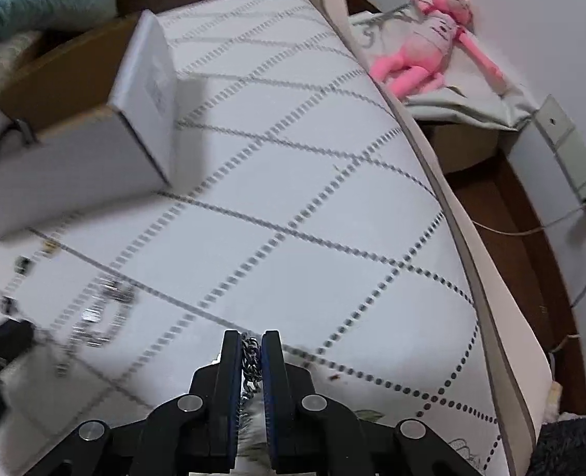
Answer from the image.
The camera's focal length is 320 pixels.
What is the distance between the camera and point [259, 317]? Approximately 0.150 metres.
How far off is point [101, 185] from whoever took this picture? It's about 0.165 metres away.
Measure how far point [259, 317] and point [5, 373] are from each other. Somewhere around 0.184 metres.
What's the depth of point [122, 286] in this frame? 0.159 metres.
Compare the depth of point [312, 317] and point [175, 419]; which is closer to the camera? point [175, 419]
What's the depth to point [5, 373]? 0.135 metres or so.
What's the z-distance of point [319, 216] from the camera? I'd estimate 0.171 metres.
How far apart, point to point, are point [122, 286] and point [175, 419]? Approximately 0.121 metres.
